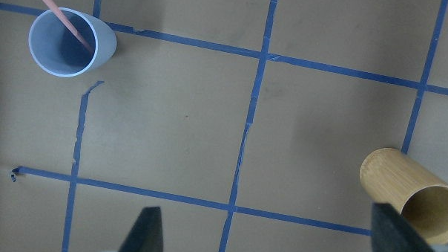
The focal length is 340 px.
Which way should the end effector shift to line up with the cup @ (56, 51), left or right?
Left
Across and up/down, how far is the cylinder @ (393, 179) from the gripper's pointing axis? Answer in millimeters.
182 millimeters to the right, then 88 millimeters down
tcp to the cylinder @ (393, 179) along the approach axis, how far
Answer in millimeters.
266 millimeters
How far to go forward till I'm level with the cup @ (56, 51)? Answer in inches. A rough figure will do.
11 inches
